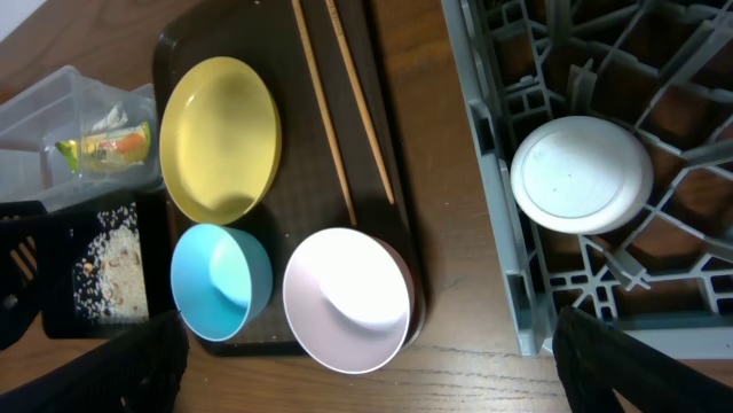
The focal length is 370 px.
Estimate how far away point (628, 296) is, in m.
0.25
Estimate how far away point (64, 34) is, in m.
0.59
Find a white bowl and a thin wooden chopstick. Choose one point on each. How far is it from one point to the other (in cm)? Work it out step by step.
White bowl: pixel (581, 164), depth ≈ 18.4 cm
Thin wooden chopstick: pixel (335, 154), depth ≈ 35.3 cm
Gap in the image plane ≈ 13.8 cm
Depth gap = 35.3 − 18.4 = 16.9 cm
Distance = √(gap in the image plane² + depth gap²) = √(13.8² + 16.9²) = 21.8 cm
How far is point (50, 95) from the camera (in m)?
0.45
